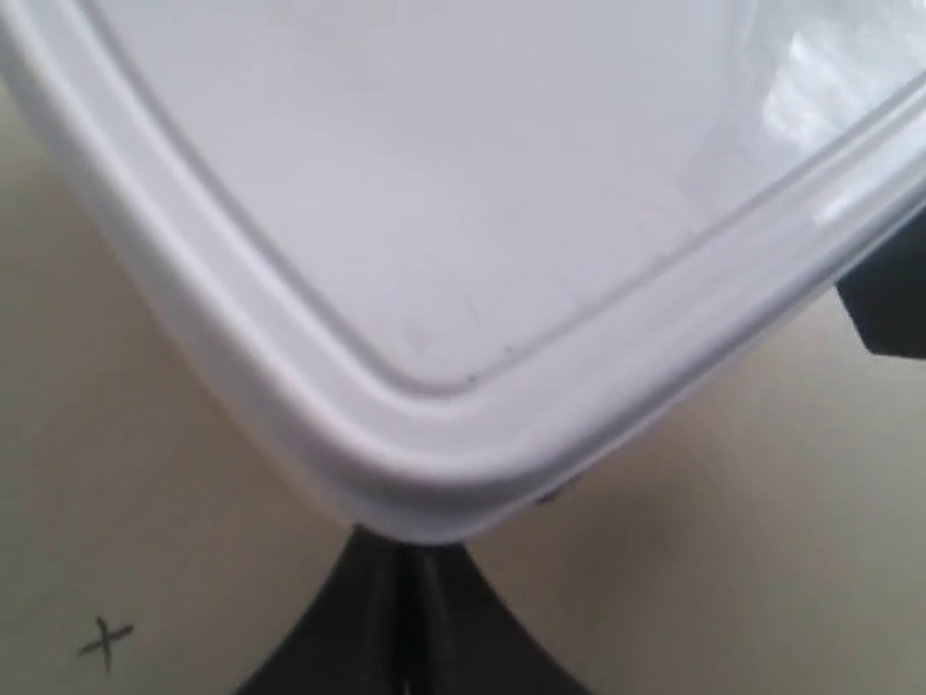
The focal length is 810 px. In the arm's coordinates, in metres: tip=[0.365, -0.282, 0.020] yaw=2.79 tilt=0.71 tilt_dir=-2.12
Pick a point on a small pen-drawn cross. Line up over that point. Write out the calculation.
Small pen-drawn cross: at (106, 641)
Going straight down, the gripper lands at: (367, 591)
Offset right in the picture ≈ -0.047 m
Offset up in the picture ≈ -0.009 m
Picture right, in the arm's axes = (cos(yaw), sin(yaw)) = (cos(2.79), sin(2.79)) = (-0.939, 0.344)
Picture up, in the arm's axes = (-sin(yaw), cos(yaw)) = (-0.344, -0.939)
Move = offset right × picture right + offset up × picture up = -0.047 × (-0.939, 0.344) + (-0.009) × (-0.344, -0.939) = (0.047, -0.008) m
Target = tip + move = (0.365, -0.282) + (0.047, -0.008) = (0.412, -0.290) m
Length of the move = √(0.047² + (-0.008)²) = 0.048 m
Already lined up (within 0.02 m)? 0.048 ≥ 0.02, so no
